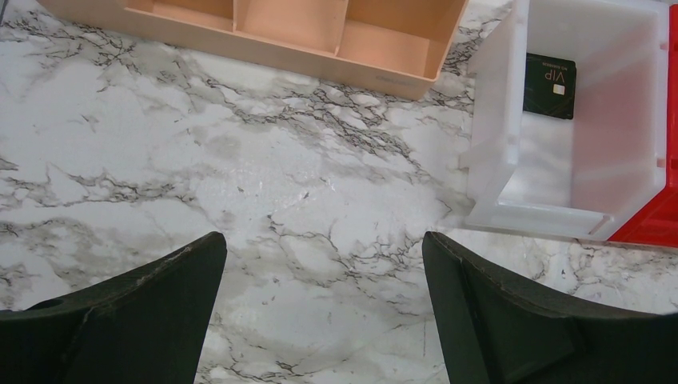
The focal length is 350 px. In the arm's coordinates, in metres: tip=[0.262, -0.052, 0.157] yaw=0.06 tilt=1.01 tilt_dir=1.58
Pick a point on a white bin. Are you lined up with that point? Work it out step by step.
White bin: at (566, 175)
Going straight down, the gripper lands at: (317, 242)
Offset right in the picture ≈ 0.228 m
Offset up in the picture ≈ 0.061 m
Picture right, in the arm's axes = (cos(yaw), sin(yaw)) = (cos(0.06), sin(0.06)) = (0.998, 0.060)
Picture up, in the arm's axes = (-sin(yaw), cos(yaw)) = (-0.060, 0.998)
Move = offset right × picture right + offset up × picture up = 0.228 × (0.998, 0.060) + 0.061 × (-0.060, 0.998) = (0.224, 0.075) m
Target = tip + move = (0.262, -0.052) + (0.224, 0.075) = (0.486, 0.023) m
Length of the move = √(0.224² + 0.075²) = 0.236 m
Lined up (within 0.02 m)? 0.236 ≥ 0.02, so no
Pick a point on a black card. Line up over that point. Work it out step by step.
Black card: at (549, 71)
Going straight down, the gripper lands at: (317, 242)
Offset right in the picture ≈ 0.216 m
Offset up in the picture ≈ 0.159 m
Picture right, in the arm's axes = (cos(yaw), sin(yaw)) = (cos(0.06), sin(0.06)) = (0.998, 0.060)
Picture up, in the arm's axes = (-sin(yaw), cos(yaw)) = (-0.060, 0.998)
Move = offset right × picture right + offset up × picture up = 0.216 × (0.998, 0.060) + 0.159 × (-0.060, 0.998) = (0.206, 0.172) m
Target = tip + move = (0.262, -0.052) + (0.206, 0.172) = (0.468, 0.120) m
Length of the move = √(0.206² + 0.172²) = 0.268 m
Lined up before moving (within 0.02 m)? 0.268 ≥ 0.02, so no
